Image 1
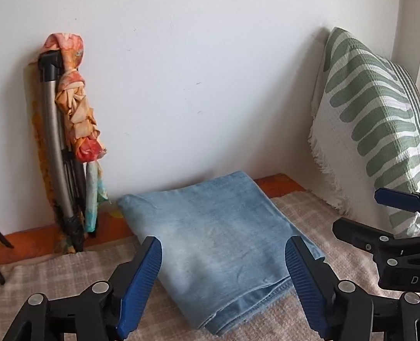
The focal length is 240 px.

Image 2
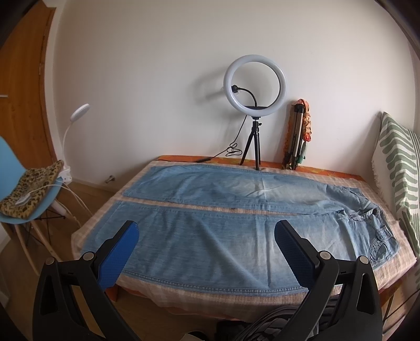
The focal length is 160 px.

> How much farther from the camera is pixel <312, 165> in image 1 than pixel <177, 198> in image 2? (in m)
0.192
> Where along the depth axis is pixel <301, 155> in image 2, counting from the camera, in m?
0.637
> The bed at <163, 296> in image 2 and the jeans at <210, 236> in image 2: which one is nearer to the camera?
bed
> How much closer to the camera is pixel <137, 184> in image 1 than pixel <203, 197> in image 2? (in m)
0.085
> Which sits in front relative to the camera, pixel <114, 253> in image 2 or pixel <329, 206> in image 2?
pixel <114, 253> in image 2
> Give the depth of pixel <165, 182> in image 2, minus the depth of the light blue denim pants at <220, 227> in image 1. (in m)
0.243
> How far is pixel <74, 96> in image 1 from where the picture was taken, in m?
0.259
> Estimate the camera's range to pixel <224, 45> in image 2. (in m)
0.559
